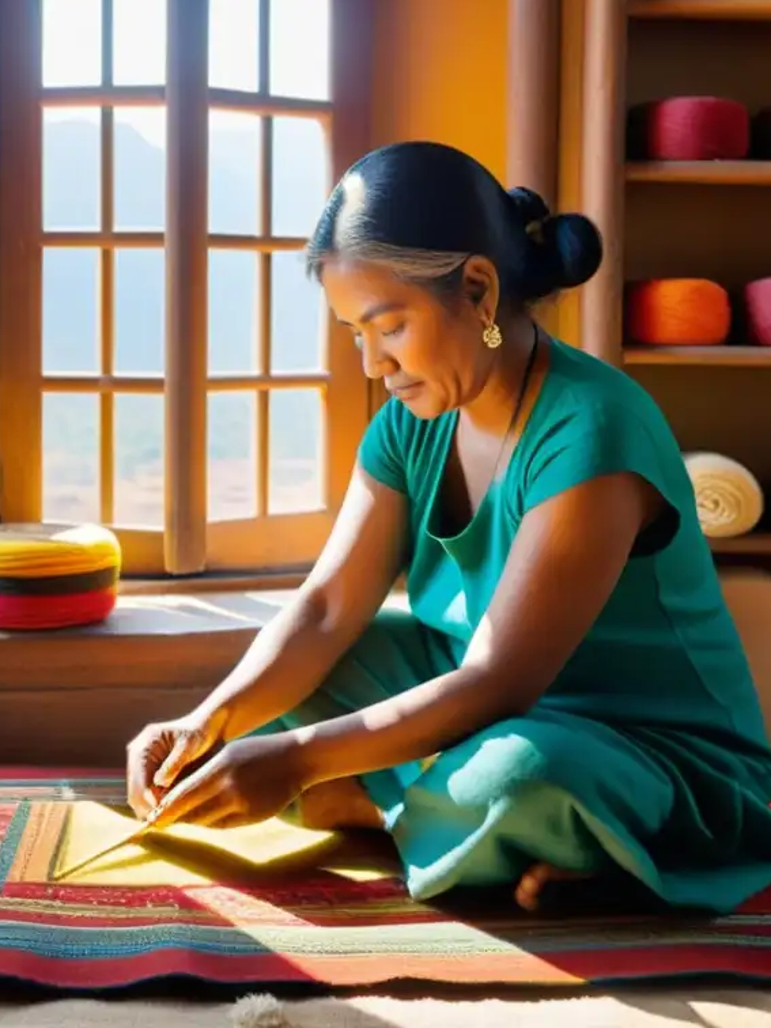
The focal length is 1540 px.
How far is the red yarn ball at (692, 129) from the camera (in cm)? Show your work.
Edges: (648, 128), (749, 128)
True size ≈ 22.7 cm
Size in the image = 749 - 648 = 101 px
Depth = focal length · true size / size in the image = 1540 · 22.7 / 101 = 346.1 cm
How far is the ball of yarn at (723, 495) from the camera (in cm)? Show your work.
Edges: (710, 451), (732, 538)
True size ≈ 19.7 cm
Size in the image = √((732 - 710)² + (538 - 451)²) = 90 px
Depth = focal length · true size / size in the image = 1540 · 19.7 / 90 = 337.1 cm
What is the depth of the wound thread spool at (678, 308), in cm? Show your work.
Edges: (626, 312), (731, 312)
True size ≈ 23.8 cm
Size in the image = 731 - 626 = 105 px
Depth = focal length · true size / size in the image = 1540 · 23.8 / 105 = 349.1 cm
